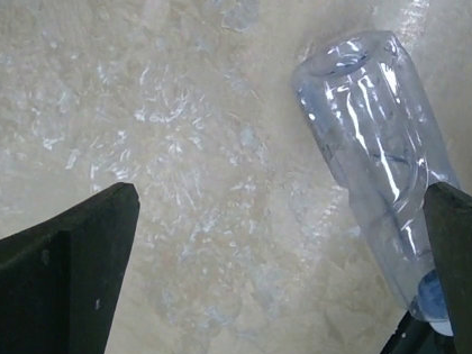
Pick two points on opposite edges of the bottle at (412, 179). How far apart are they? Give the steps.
Actual size ≈ 5.9 cm
Endpoints: (349, 206), (450, 164)
Size in pixels = √((450 − 349)² + (206 − 164)²) = 109 px
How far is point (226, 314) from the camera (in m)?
0.320
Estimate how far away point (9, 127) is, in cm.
25.8
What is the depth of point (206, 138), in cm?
26.7
